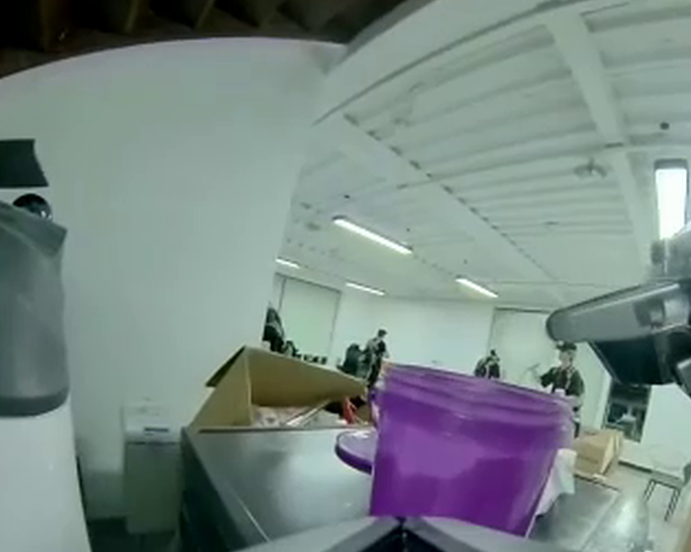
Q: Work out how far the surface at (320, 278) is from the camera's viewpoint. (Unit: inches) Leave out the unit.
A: 200.6
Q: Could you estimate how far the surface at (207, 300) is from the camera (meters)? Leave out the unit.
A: 1.401
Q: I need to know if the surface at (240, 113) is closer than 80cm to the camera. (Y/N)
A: N
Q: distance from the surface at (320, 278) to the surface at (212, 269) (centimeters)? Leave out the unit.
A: 368.7
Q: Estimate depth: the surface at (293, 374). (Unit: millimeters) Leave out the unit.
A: 1074
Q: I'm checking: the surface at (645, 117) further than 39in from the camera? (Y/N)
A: Y
